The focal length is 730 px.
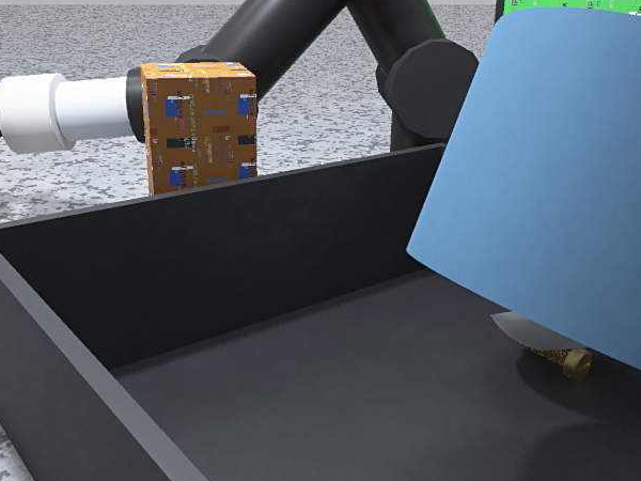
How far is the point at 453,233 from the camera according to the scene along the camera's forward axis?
0.300m

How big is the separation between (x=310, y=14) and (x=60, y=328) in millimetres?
443

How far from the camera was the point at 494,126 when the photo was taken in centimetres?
29.6

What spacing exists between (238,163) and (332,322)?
0.481 ft

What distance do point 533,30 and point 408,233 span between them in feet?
1.235

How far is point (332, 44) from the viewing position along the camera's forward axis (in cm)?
236.0

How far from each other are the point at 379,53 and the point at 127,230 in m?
0.345

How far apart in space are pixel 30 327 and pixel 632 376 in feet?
1.309

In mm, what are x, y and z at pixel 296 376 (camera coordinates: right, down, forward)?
(-17, 95, 510)

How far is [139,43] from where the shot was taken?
2242mm

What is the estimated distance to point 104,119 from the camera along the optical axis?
0.700m

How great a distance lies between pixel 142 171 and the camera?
3.206 feet

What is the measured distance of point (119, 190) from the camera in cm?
89.9

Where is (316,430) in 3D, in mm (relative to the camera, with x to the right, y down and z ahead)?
(-2, 117, 454)

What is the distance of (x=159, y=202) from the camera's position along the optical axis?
1.636 feet

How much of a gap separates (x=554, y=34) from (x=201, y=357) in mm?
350

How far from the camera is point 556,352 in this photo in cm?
51.6

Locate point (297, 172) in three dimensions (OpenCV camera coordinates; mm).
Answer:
(-17, -52, 563)
